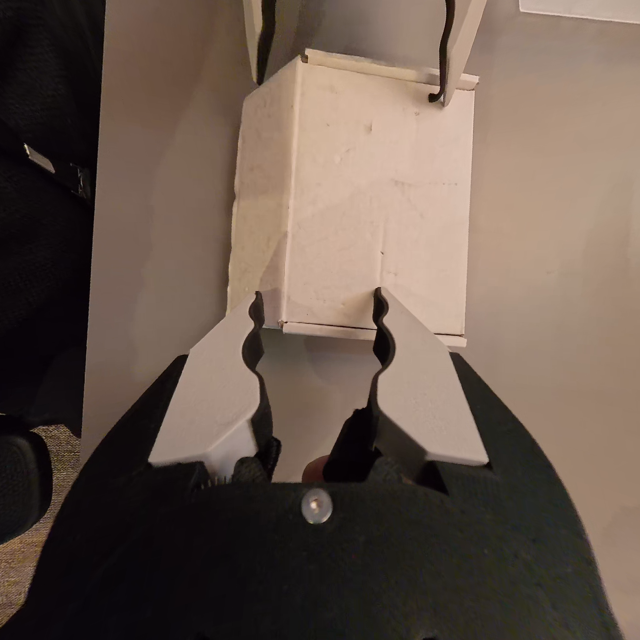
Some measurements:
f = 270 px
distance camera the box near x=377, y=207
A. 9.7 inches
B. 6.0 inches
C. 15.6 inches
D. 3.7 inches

B.

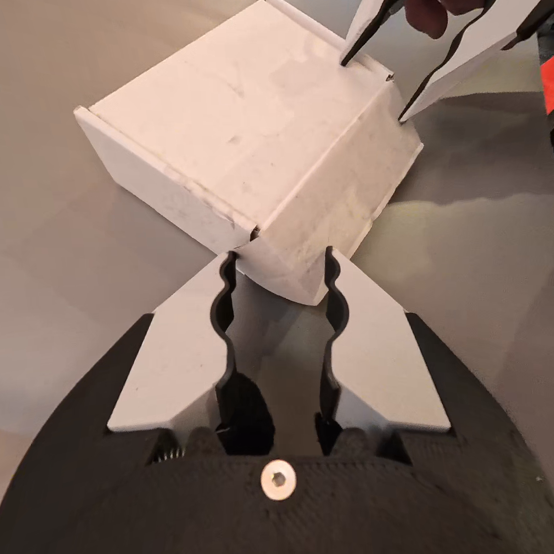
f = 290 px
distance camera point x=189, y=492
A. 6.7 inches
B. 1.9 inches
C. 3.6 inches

B.

